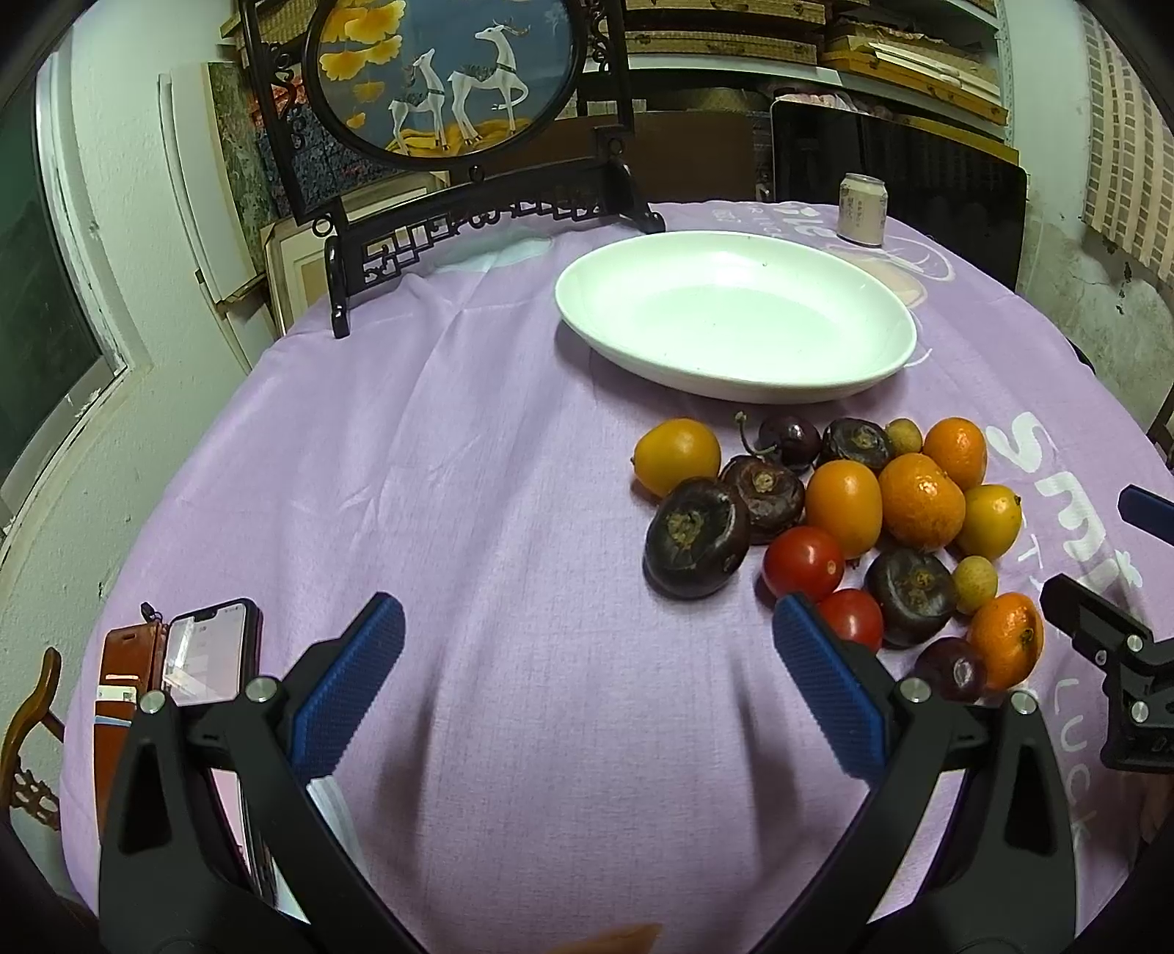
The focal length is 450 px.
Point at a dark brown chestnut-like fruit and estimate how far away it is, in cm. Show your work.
Pixel: (698, 531)
Edges: (670, 595), (725, 484)
Size in pixels = sqrt((725 - 670)**2 + (595 - 484)**2) = 124 px
True size ~ 4.6 cm
Distance = focal length * true size / size in pixels = 450 * 4.6 / 124 = 16.7 cm
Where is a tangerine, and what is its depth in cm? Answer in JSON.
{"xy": [923, 501], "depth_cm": 14.4}
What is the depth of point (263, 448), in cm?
27.0
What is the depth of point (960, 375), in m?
0.24
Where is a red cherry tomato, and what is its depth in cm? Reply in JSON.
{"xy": [805, 561], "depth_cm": 14.1}
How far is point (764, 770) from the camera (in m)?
0.11
